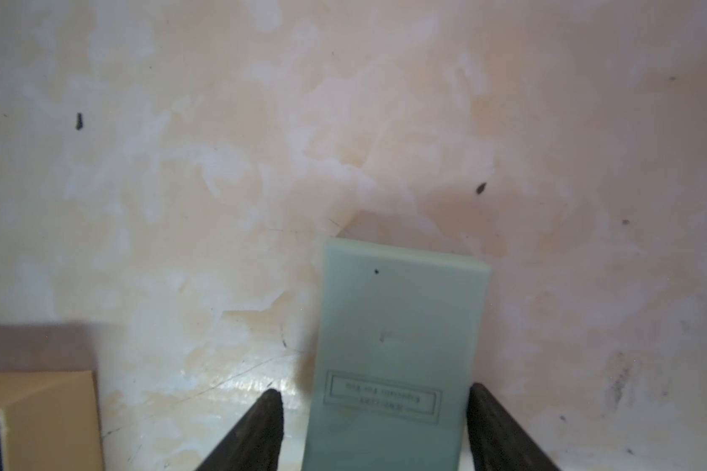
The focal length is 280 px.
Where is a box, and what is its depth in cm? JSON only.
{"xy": [46, 437], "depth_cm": 9.9}
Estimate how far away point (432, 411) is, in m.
0.087
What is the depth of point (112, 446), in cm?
11.6
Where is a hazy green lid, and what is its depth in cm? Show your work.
Position in the image: (395, 349)
Edges: (314, 368), (468, 391)
Apparent size = √((468 - 314)² + (391 - 368)²) = 156 px
True size ≈ 4.8 cm
Depth = focal length · true size / apparent size = 280 · 4.8 / 156 = 8.6 cm
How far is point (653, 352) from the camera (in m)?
0.098
